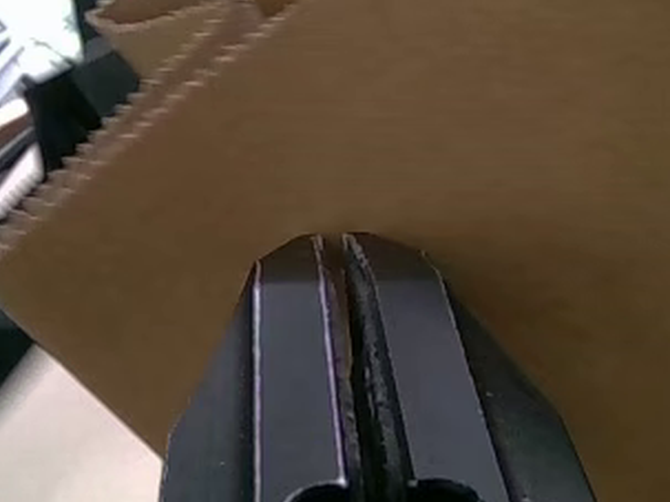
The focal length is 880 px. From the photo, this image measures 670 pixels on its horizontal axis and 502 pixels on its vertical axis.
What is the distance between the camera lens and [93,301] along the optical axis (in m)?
0.10

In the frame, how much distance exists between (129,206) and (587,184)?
51 mm

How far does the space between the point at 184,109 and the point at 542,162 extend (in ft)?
0.13

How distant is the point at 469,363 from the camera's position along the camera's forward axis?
0.07 metres

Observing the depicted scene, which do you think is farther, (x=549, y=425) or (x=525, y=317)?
(x=525, y=317)

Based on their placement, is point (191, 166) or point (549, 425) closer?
point (549, 425)

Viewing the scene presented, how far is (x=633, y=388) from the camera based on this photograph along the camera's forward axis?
0.327ft

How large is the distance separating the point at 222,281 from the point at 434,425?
4.0 centimetres

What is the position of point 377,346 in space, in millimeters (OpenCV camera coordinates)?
(3, 8, 76)

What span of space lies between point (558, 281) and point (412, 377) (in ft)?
0.11

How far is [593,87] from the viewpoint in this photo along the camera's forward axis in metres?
0.09

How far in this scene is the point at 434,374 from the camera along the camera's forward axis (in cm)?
7.2

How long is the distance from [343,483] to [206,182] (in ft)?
0.15

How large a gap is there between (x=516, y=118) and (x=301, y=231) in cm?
2.6

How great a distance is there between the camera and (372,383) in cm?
7.3

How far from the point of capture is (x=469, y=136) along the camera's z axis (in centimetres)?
9.4

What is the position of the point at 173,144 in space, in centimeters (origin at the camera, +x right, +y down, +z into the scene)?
(-1.8, -1.2, 9.7)

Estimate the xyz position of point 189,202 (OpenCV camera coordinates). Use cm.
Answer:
(-1.7, -0.6, 9.9)

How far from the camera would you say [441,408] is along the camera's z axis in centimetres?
7.0

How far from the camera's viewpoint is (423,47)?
9.0cm
